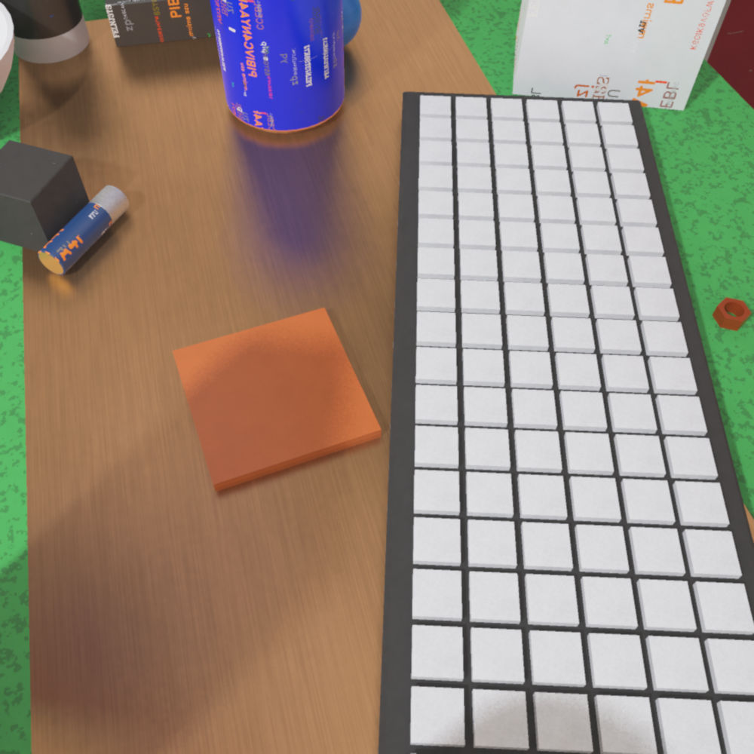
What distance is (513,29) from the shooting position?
48.8 cm

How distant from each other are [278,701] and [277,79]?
292 millimetres

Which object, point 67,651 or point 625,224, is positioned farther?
point 625,224

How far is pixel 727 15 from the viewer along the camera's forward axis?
0.81 metres

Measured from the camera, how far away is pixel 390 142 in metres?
0.42

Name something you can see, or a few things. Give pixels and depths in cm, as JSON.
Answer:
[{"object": "nut", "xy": [734, 309], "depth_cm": 35.2}, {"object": "cube", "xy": [37, 194], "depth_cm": 34.4}]

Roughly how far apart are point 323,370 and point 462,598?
0.11 m

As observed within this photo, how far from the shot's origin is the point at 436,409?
301 millimetres

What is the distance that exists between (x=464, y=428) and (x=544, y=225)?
0.386 feet

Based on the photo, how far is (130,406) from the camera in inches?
12.58

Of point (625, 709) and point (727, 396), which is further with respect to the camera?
point (727, 396)

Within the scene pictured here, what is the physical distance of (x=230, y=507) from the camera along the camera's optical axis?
0.29 m

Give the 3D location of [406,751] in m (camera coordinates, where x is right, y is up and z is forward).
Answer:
(0.009, -0.112, 0.233)

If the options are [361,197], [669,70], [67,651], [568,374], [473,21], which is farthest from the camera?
[473,21]

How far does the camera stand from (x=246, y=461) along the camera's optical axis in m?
0.30

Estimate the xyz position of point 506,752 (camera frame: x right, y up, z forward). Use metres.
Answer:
(0.039, -0.112, 0.233)

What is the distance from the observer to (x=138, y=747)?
245 mm

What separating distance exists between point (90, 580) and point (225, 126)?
25.9 centimetres
